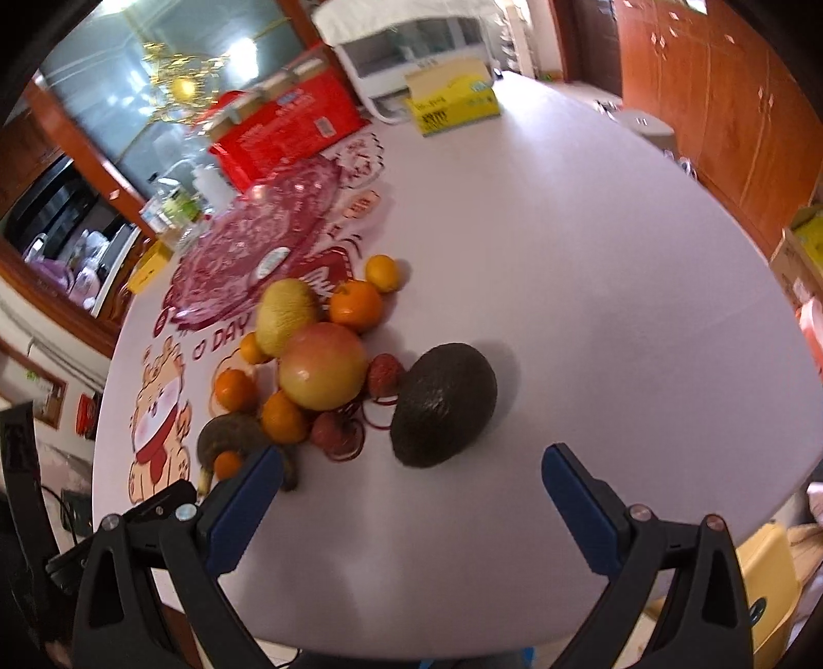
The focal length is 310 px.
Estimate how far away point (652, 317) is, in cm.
18.7
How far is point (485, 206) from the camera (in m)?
0.292
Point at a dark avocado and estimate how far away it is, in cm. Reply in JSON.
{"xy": [447, 398], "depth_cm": 16.6}
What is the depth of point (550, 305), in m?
0.222
